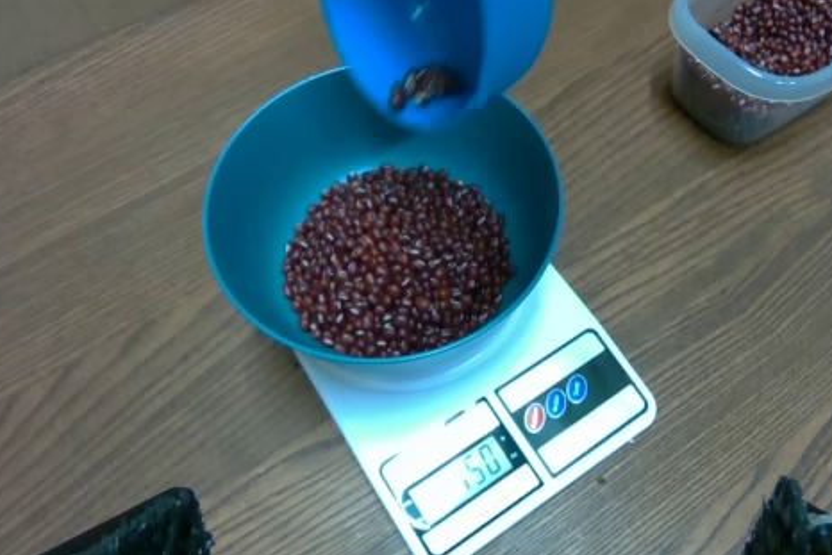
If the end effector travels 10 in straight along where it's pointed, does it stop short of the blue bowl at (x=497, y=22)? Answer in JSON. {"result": false}
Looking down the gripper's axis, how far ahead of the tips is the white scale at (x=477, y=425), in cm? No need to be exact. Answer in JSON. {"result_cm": 18}
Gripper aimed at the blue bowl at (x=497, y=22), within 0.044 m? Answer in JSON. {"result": false}
